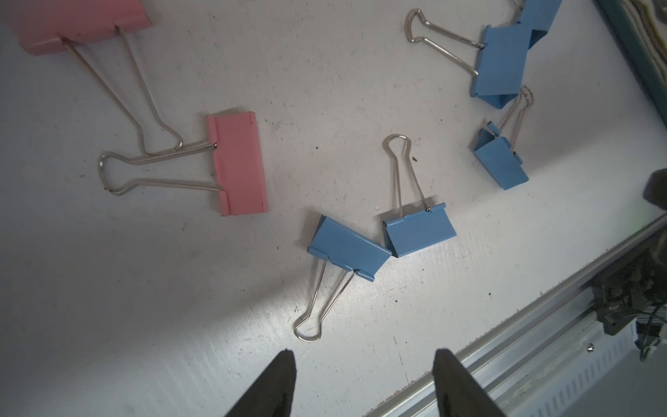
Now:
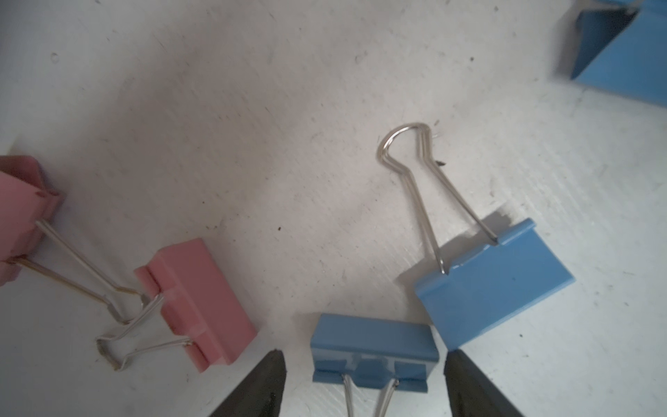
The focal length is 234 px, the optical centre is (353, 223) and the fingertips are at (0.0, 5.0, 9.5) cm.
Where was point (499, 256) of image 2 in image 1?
[428, 216]
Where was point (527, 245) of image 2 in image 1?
[441, 215]
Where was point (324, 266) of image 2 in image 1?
[335, 184]
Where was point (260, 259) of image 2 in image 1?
[294, 160]
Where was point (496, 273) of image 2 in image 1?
[426, 223]
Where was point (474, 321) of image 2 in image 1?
[411, 243]
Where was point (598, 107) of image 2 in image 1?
[478, 170]
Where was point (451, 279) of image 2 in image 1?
[404, 220]
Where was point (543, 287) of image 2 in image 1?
[443, 236]
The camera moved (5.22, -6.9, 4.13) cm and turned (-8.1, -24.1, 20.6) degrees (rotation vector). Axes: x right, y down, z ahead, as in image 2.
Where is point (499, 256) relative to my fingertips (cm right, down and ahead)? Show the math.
Same point in image 1: (428, 216)
Lens distortion: small
With the camera's turn undone = (428, 216) rotated by (8.1, 24.1, -20.6) degrees = (547, 121)
Parallax in y = 121 − 256 = -135 px
Pixels from centre = 121 − 223 = -102 px
Depth = (focal length × move down − pixels from centre × move ahead) ÷ parallax = (234 × (-6.9) − (-102) × 4.13) ÷ (-135) = (-1614.6 − (-421.26)) ÷ (-135) = -1193.34 ÷ (-135) = 8.8 cm
Right of the camera = (x − centre x) × depth ÷ focal length = (499 − 353) × 8.8 ÷ 234 = 5.5 cm
Down from the camera = (y − centre y) × depth ÷ focal length = (256 − 223) × 8.8 ÷ 234 = 1.2 cm
From the fingertips = (right, down, depth) − fingertips = (5.5, 1.2, 8.8) − (0.0, 5.0, 9.5) = (5.5, -3.8, -0.7) cm
If I closed now, would that point be between the fingertips? no
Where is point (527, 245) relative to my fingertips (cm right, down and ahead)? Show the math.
Same point in image 1: (441, 215)
Lens distortion: small
With the camera's turn undone = (441, 215) rotated by (8.1, 24.1, -20.6) degrees = (567, 111)
Parallax in y = 111 − 245 = -134 px
Pixels from centre = 111 − 223 = -112 px
Depth = (focal length × move down − pixels from centre × move ahead) ÷ parallax = (234 × (-6.9) − (-112) × 4.13) ÷ (-134) = (-1614.6 − (-462.56)) ÷ (-134) = -1152.04 ÷ (-134) = 8.6 cm
Right of the camera = (x − centre x) × depth ÷ focal length = (527 − 353) × 8.6 ÷ 234 = 6.4 cm
Down from the camera = (y − centre y) × depth ÷ focal length = (245 − 223) × 8.6 ÷ 234 = 0.8 cm
From the fingertips = (right, down, depth) − fingertips = (6.4, 0.8, 8.6) − (0.0, 5.0, 9.5) = (6.4, -4.2, -0.9) cm
If I closed now, would that point be between the fingertips? no
